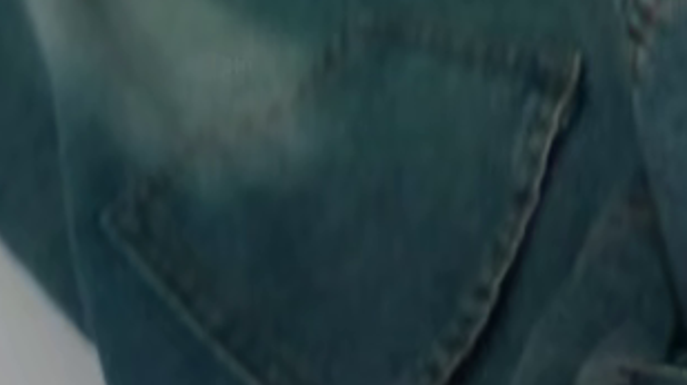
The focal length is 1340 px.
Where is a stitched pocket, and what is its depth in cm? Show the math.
Pixel: (332, 241)
Edges: (221, 359), (527, 52)
Apparent span = √((527 − 221)² + (359 − 52)²) = 433 px
Real span ≈ 12.4 cm
Distance from the camera = focal length × real span ÷ apparent span = 1340 × 12.4 ÷ 433 = 38.4 cm
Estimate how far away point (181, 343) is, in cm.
38.8
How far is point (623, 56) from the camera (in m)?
0.371
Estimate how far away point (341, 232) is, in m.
0.388
